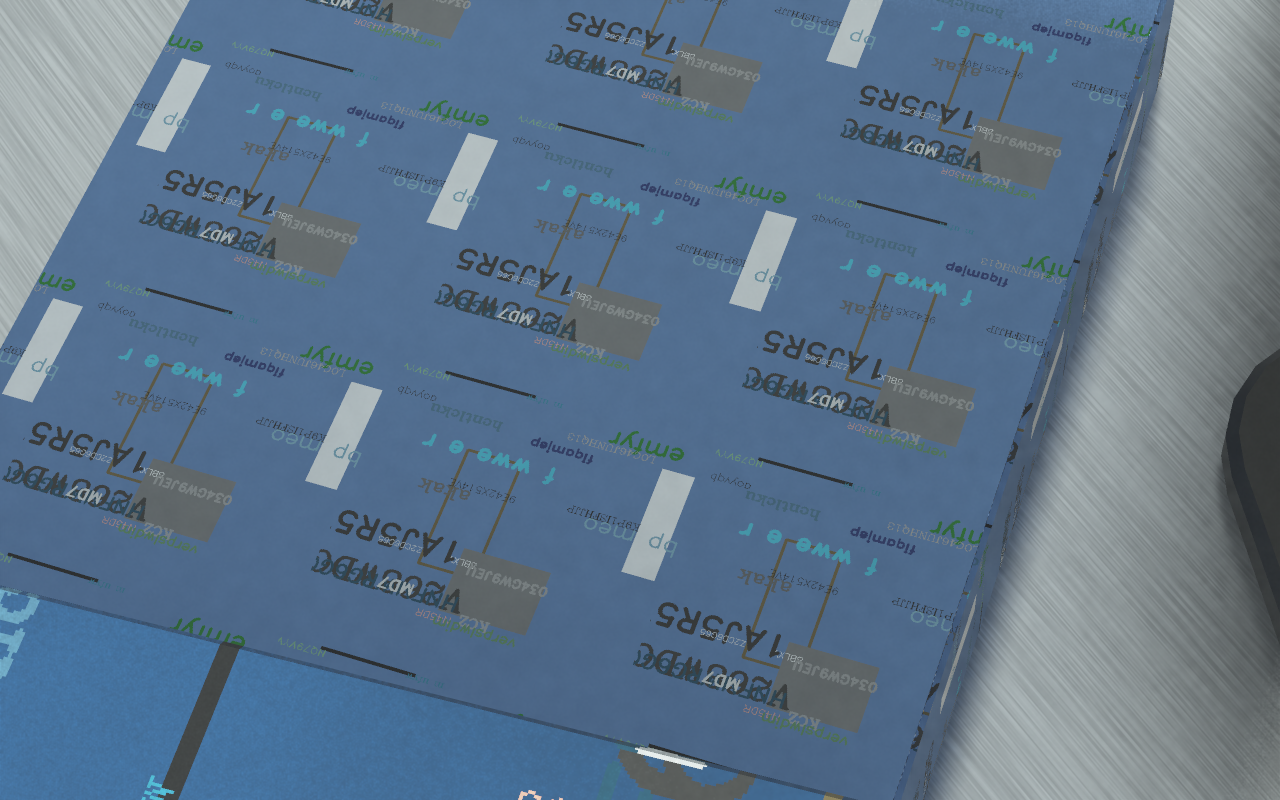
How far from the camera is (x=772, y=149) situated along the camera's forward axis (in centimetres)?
54.4

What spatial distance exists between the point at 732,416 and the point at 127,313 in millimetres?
103

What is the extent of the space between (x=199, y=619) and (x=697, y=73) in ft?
0.436

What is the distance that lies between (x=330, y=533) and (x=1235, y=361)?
16.6 cm

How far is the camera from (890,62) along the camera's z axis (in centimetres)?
55.4

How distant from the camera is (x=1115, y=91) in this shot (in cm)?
54.9

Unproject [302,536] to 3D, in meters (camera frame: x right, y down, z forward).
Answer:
(-0.054, 0.022, 0.506)

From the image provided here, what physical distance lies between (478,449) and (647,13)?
0.094 m

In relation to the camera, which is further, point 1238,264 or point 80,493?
point 1238,264

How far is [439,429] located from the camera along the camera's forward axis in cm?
51.6

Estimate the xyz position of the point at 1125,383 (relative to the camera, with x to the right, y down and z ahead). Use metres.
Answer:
(0.085, -0.003, 0.558)

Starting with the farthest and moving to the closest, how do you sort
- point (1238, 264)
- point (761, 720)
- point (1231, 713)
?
point (1238, 264) → point (1231, 713) → point (761, 720)

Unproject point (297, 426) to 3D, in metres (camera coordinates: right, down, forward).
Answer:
(-0.056, 0.004, 0.517)

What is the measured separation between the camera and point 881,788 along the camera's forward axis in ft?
1.570

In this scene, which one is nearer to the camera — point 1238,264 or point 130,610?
point 130,610

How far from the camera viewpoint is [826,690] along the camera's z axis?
1.600 feet

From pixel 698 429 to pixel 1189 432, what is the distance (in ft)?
0.309

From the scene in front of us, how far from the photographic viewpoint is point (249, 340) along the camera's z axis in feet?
1.727

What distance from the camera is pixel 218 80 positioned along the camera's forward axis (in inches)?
21.91

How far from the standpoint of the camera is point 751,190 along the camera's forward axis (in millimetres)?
540

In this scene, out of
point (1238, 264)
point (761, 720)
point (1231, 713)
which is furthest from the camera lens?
point (1238, 264)
